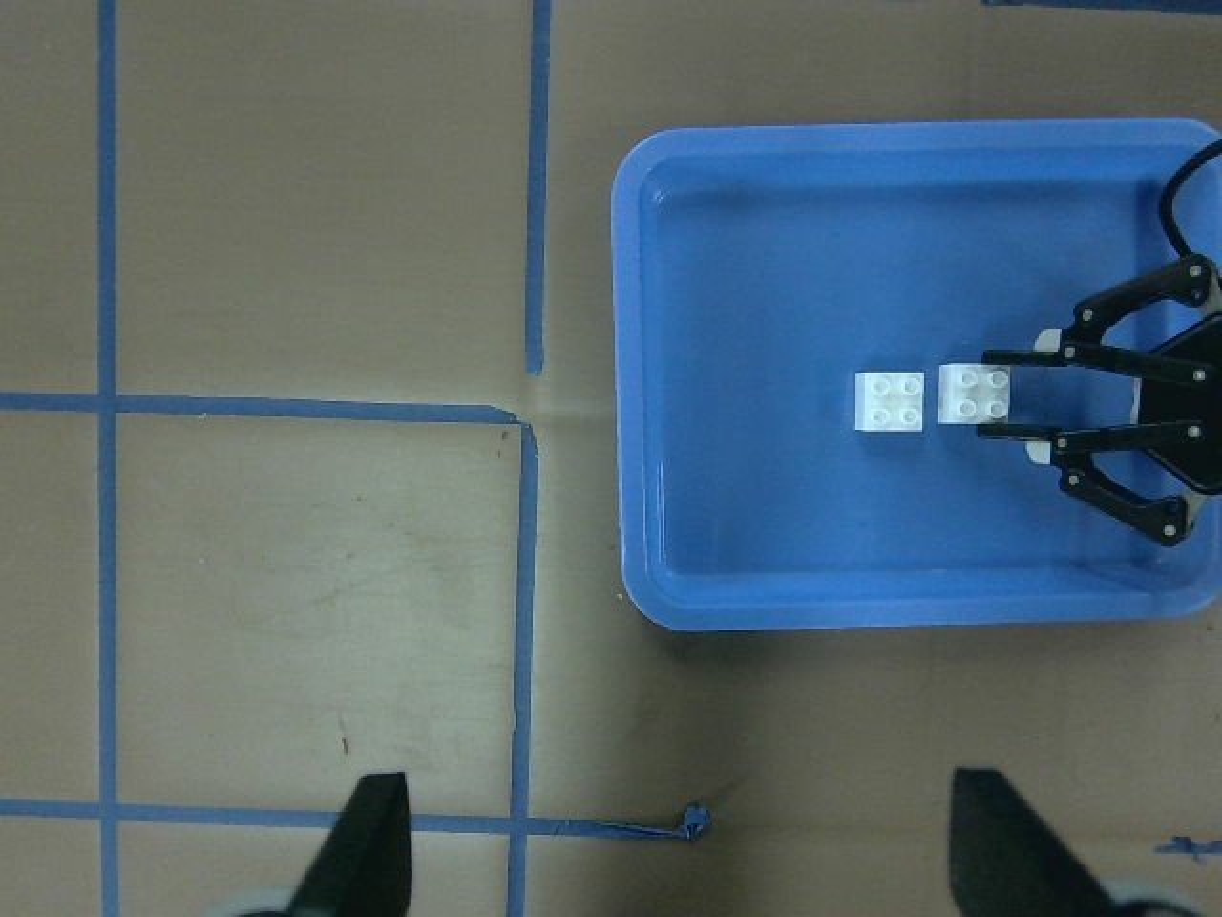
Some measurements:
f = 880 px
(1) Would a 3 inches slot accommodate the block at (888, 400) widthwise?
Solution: yes
